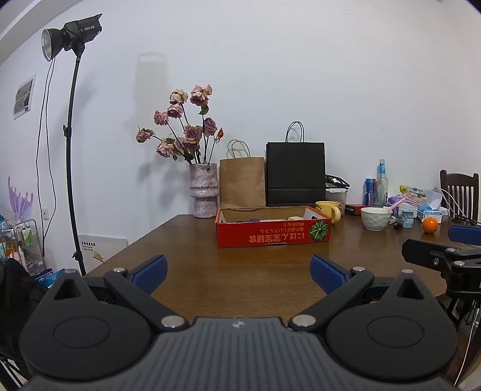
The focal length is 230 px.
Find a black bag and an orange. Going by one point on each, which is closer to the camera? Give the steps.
Black bag: at (295, 174), depth ≈ 92.7 cm
Orange: at (430, 225), depth ≈ 56.1 cm
Comparison: 56.1 < 92.7
Closer: orange
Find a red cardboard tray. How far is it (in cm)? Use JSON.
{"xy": [274, 236], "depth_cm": 59.9}
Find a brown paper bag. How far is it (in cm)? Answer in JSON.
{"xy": [242, 183], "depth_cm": 99.7}
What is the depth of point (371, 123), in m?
0.960
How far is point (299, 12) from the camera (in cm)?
90.0
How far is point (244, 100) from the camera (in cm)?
100.7
